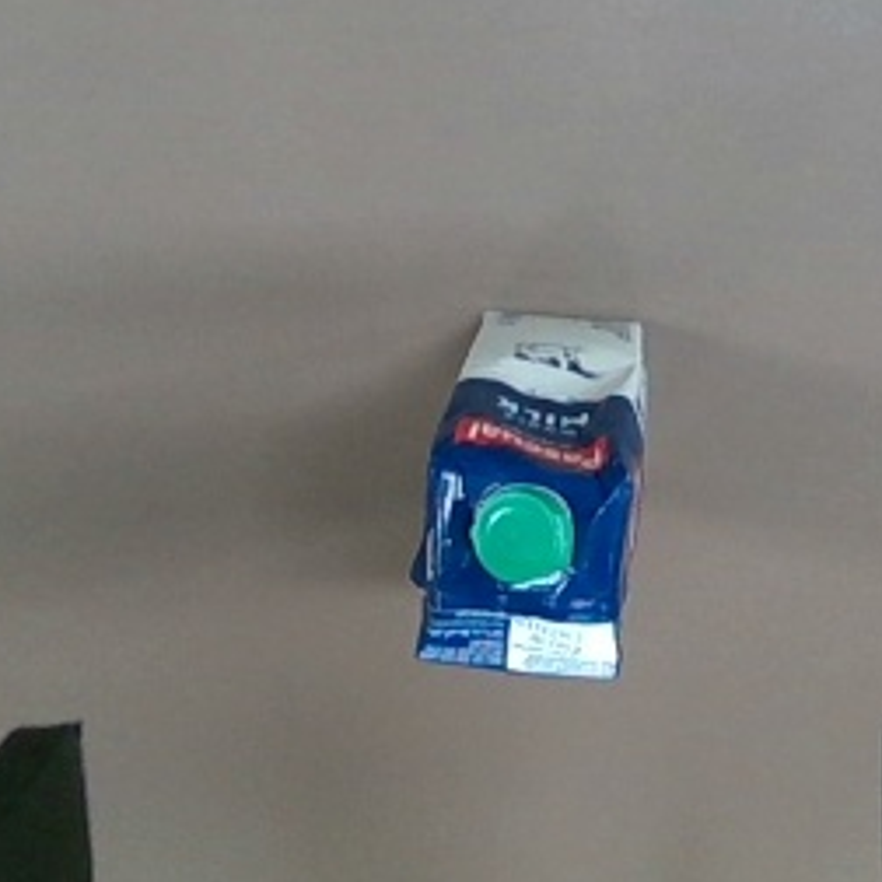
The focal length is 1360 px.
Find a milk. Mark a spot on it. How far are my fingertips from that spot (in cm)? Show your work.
Where the fingertips would meet: pixel (486, 743), depth ≈ 16.4 cm
Milk: pixel (537, 530), depth ≈ 44.4 cm
Forward = object depth - fingertip depth = 44.4 - 16.4 = 28.0 cm
Right of the fingertips ≈ -0.2 cm
Down from the fingertips ≈ 3.2 cm
Straight-line distance = √(forward² + right² + down²) = √(28.0² + (-0.2)² + 3.2²) = 28.2 cm
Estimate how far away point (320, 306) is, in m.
0.64
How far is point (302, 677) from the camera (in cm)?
67.3
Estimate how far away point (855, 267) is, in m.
0.63
